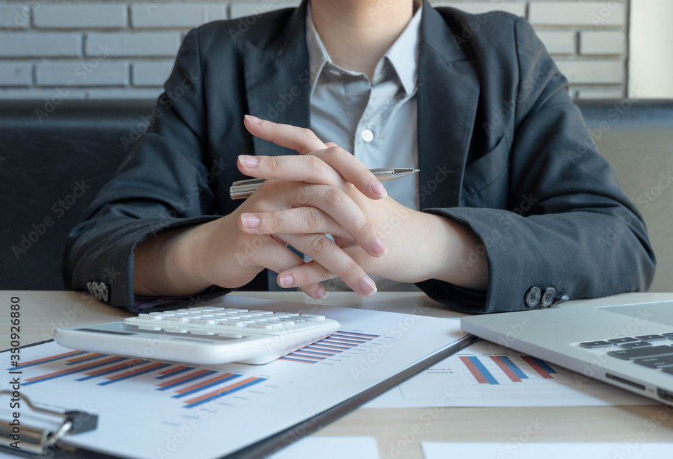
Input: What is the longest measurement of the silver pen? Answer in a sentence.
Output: The object referred to as the silver pen is roughly 6.1 inches long.
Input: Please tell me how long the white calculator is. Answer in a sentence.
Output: Lengthwise, the white calculator comes in at around 6.6 inches.
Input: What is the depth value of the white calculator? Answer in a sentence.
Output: The white calculator appears at a camera distance of 17.0 inches.
